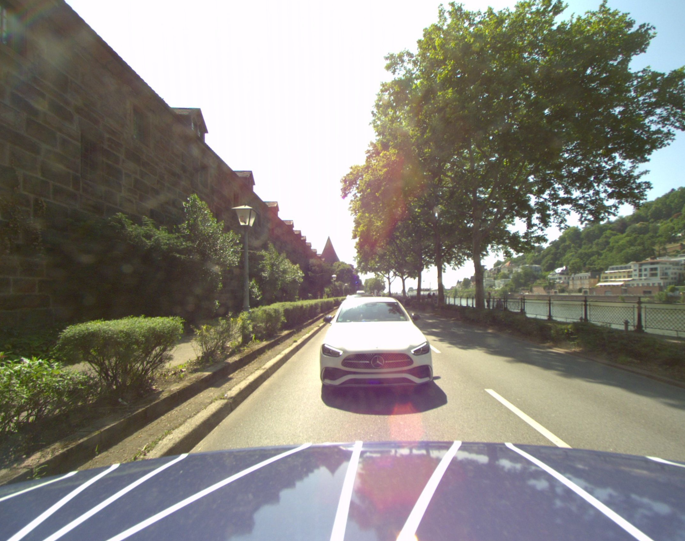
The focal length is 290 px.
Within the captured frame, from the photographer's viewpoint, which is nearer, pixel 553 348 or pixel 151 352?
pixel 151 352

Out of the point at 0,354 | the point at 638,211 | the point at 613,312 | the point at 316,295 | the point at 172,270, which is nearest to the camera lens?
the point at 0,354

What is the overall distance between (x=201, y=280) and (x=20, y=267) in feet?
17.0

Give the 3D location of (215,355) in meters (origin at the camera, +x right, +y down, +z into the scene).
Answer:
(-2.34, 1.61, 5.47)

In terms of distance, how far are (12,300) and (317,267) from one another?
35.1 m

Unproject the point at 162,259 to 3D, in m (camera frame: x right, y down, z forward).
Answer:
(-5.60, -0.29, 9.60)

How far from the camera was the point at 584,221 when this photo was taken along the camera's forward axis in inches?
713

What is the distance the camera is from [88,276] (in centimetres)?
828

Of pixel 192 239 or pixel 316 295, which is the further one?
pixel 316 295

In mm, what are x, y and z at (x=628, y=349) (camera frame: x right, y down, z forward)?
(6342, 1737, 5934)

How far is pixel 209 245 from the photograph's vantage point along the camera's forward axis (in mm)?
11681

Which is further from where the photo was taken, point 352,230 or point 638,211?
point 352,230

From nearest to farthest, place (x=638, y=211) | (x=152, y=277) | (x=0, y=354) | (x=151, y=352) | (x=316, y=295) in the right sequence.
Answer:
(x=151, y=352), (x=0, y=354), (x=152, y=277), (x=638, y=211), (x=316, y=295)

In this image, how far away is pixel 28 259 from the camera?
7343 millimetres

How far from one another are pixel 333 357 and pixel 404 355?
1.07 metres

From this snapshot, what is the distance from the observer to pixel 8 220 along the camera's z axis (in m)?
7.02

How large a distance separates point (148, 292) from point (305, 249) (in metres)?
35.7

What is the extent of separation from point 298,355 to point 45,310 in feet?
20.8

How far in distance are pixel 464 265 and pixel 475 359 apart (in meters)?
41.2

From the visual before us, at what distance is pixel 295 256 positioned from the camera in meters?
37.1

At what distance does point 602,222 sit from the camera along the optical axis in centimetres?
1708

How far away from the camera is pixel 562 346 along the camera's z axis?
315 inches

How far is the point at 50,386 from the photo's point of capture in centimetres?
259
